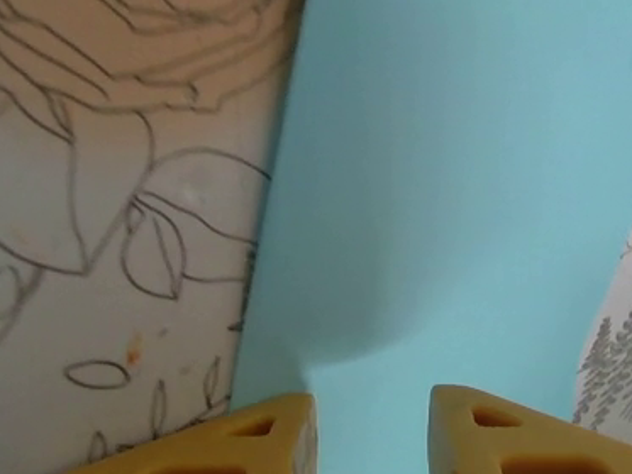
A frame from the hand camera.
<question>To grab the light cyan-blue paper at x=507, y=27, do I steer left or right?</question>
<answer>Right</answer>
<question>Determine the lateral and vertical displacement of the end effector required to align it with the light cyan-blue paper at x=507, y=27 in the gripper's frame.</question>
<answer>Right 1.7 cm, then up 5.2 cm</answer>
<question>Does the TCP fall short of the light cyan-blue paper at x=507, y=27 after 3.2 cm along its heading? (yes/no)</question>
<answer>No</answer>
